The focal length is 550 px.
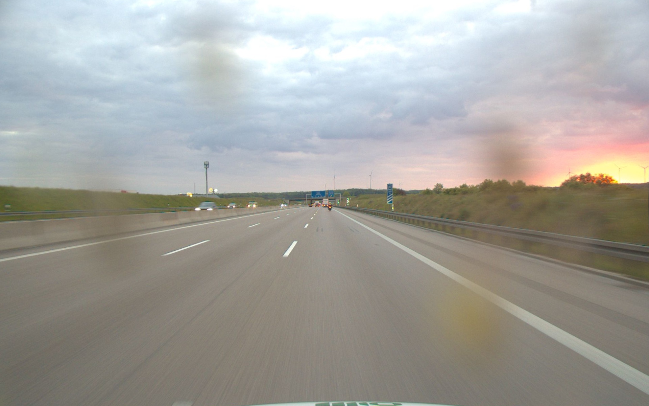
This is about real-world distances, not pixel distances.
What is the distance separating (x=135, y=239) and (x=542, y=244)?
49.2 ft

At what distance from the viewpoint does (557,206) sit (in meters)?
23.1

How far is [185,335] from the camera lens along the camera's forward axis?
6.21 meters

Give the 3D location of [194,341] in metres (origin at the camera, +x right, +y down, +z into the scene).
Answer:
(-1.48, 1.47, 5.97)

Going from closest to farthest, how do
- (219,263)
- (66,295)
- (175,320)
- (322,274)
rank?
(175,320) < (66,295) < (322,274) < (219,263)

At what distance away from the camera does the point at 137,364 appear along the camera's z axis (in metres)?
5.09

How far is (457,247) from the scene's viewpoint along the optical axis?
18554 mm

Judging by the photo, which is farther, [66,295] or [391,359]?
[66,295]

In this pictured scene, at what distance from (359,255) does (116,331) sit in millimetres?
9668

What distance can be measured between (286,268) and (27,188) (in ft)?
207

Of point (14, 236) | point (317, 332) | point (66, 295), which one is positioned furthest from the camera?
point (14, 236)

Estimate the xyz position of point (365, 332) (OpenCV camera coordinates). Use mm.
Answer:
(420, 1484, 6411)

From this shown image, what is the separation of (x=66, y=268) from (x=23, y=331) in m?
6.33

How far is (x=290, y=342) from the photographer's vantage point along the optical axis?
19.4ft

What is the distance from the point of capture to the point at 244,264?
13.3 m

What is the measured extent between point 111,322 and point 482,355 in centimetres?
450

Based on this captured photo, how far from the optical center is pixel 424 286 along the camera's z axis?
9.87 metres

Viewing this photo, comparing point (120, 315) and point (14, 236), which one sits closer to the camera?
point (120, 315)

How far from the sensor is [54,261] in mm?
13631

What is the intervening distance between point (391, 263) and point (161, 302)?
6896 millimetres

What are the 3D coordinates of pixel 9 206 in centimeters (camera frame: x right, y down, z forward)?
(-3285, 67, 5607)

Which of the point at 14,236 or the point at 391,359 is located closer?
the point at 391,359

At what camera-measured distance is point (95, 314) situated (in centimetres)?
733
